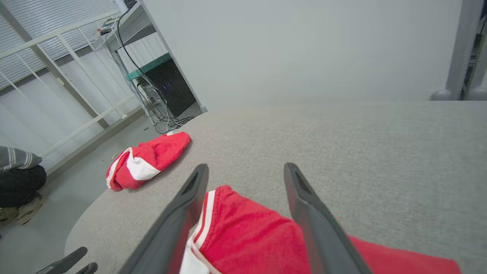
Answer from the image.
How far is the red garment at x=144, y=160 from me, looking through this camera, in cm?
around 34.2 centimetres

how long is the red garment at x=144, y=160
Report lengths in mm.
around 197 millimetres

